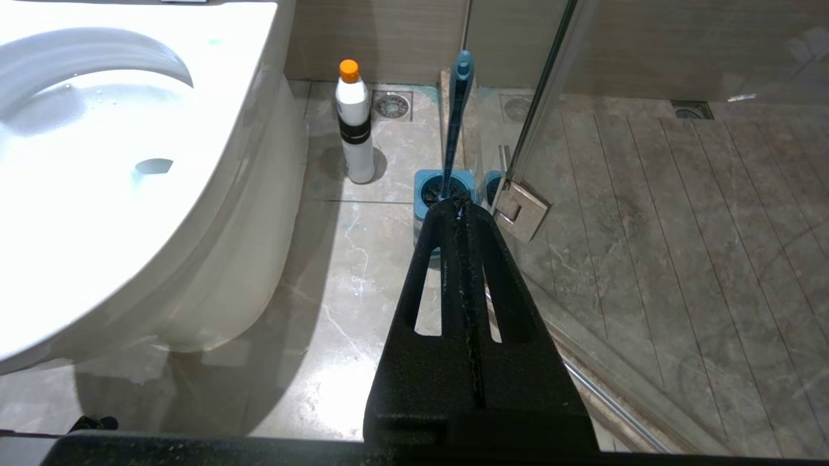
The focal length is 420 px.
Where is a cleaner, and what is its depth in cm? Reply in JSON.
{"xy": [354, 122], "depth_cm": 73.3}
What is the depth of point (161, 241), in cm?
36.5
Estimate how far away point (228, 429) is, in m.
0.653
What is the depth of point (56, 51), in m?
0.509
